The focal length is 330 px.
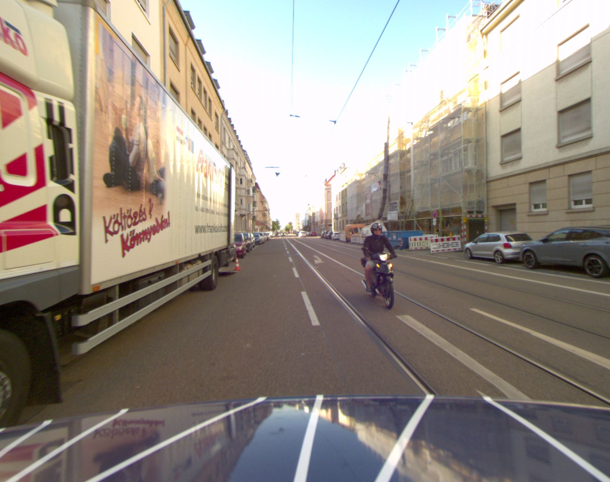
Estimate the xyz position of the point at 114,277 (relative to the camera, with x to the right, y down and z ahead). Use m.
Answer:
(-2.20, 0.42, 3.91)

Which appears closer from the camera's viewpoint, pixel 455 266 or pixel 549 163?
pixel 455 266

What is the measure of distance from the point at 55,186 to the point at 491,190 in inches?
893

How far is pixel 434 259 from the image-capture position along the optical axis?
1801cm

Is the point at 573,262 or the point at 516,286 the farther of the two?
the point at 573,262

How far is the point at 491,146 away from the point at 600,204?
27.8ft

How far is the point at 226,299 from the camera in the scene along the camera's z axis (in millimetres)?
8615

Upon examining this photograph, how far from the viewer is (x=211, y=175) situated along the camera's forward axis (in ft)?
28.6

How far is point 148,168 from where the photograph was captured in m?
4.72

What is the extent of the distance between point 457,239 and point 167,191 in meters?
19.7

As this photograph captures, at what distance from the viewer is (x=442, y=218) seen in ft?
82.4

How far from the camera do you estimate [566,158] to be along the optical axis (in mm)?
14867

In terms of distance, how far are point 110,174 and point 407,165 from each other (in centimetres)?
3116

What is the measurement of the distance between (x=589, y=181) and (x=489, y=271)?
22.1 ft

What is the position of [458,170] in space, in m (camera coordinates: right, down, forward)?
(10.27, -4.66, 20.99)

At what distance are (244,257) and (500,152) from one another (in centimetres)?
1736

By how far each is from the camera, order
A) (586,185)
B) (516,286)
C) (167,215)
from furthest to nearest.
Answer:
(586,185) → (516,286) → (167,215)

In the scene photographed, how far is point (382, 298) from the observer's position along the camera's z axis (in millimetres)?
6651

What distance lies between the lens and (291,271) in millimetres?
13970

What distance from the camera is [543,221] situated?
16.3m

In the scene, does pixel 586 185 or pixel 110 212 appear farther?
pixel 586 185

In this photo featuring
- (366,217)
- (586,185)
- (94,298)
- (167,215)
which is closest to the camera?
(94,298)

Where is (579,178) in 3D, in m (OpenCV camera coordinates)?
(12.73, -2.90, 14.35)
